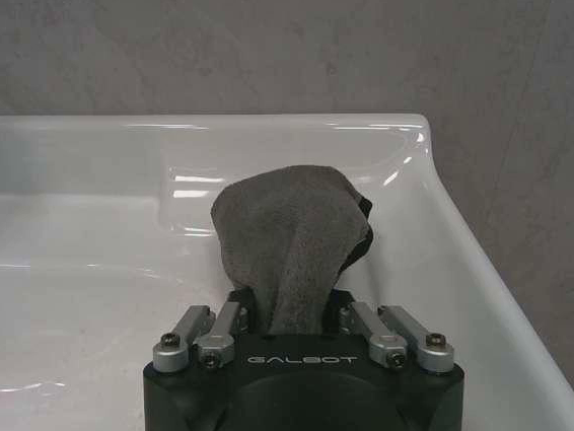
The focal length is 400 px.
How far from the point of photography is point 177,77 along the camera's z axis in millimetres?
322

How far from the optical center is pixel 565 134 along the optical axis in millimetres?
347

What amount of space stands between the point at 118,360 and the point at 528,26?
0.369 meters

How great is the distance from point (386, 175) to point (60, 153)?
0.277 meters

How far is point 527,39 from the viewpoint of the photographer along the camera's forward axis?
0.306 m

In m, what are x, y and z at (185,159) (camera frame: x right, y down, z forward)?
(-0.086, -0.047, 0.327)

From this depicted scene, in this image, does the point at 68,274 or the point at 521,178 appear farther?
the point at 521,178

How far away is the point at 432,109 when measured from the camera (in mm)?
335

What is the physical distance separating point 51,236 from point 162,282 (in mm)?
112

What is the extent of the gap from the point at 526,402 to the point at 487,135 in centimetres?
25.4

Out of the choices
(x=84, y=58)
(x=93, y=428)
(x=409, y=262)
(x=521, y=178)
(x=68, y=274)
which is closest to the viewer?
(x=93, y=428)

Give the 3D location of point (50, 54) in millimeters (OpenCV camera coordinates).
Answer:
(-195, -133, 312)

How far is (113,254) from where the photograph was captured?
0.956 feet

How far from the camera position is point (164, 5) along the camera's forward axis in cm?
29.3

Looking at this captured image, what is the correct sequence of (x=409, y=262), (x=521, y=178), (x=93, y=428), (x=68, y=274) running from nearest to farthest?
(x=93, y=428), (x=409, y=262), (x=68, y=274), (x=521, y=178)

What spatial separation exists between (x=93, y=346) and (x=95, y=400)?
0.037m

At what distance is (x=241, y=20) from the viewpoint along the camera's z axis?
0.299m

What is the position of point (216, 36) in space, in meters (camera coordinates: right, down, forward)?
(-0.055, -0.141, 0.304)

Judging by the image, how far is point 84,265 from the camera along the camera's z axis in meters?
0.282

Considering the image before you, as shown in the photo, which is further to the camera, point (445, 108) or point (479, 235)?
point (479, 235)

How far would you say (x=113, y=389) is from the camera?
0.700 ft

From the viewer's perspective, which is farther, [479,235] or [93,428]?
[479,235]

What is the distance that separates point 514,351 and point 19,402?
24.4cm
